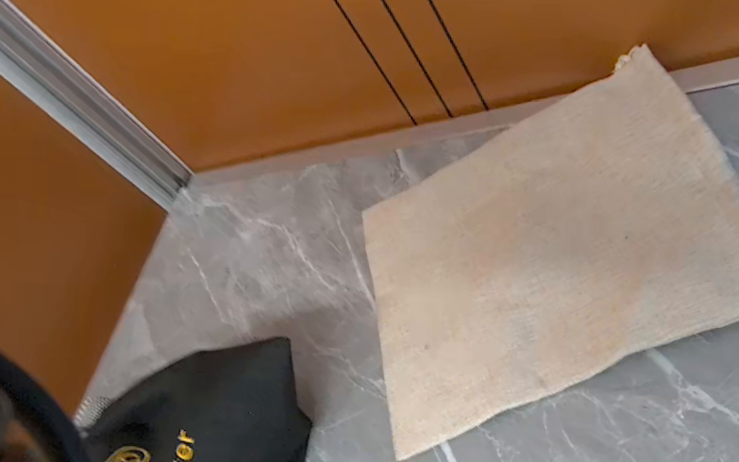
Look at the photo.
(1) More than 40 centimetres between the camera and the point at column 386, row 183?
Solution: yes
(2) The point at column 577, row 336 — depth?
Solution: Depth: 36.5 centimetres.
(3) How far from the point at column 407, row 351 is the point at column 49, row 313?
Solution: Looks like 42.9 centimetres.
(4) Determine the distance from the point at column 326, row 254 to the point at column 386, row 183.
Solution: Somewhere around 7.6 centimetres.
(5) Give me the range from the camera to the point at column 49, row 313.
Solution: Depth: 66.7 centimetres.
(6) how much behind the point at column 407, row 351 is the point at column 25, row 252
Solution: The gap is 22.6 centimetres.
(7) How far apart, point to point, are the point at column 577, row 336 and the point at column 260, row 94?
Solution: roughly 39.8 centimetres
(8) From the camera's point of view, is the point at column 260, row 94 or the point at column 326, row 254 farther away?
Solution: That's the point at column 260, row 94.
